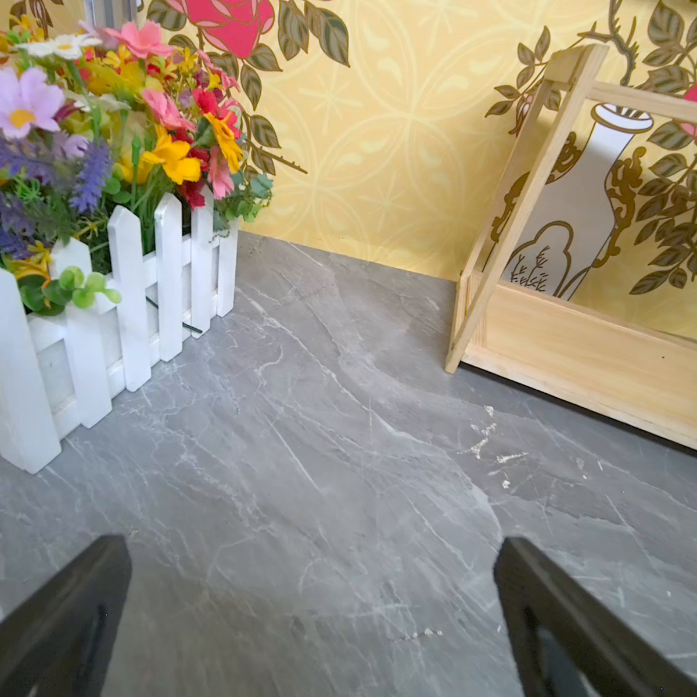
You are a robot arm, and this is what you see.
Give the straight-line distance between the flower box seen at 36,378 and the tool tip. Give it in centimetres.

17 centimeters

